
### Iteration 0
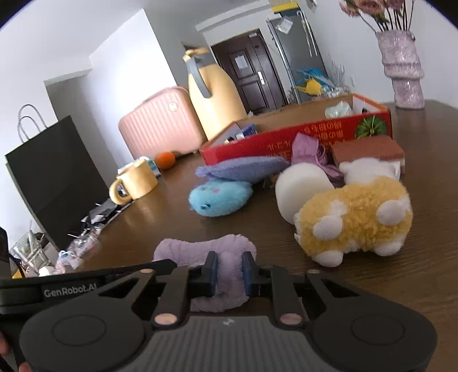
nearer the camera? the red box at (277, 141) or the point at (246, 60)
the red box at (277, 141)
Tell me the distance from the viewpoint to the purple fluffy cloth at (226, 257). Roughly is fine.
13 cm
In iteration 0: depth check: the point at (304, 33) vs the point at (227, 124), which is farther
the point at (304, 33)
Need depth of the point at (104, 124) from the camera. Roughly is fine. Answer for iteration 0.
311 cm

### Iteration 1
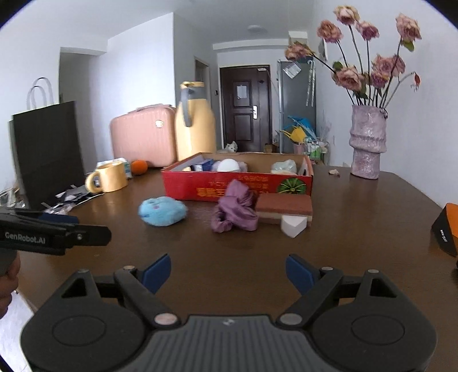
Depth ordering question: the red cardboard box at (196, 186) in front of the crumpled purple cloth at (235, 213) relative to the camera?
no
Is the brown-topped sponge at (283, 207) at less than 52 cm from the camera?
yes
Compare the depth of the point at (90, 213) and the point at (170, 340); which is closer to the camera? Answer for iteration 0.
the point at (170, 340)
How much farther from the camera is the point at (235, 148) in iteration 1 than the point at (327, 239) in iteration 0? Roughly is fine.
426 cm
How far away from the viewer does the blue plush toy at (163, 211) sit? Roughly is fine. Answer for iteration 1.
36 cm
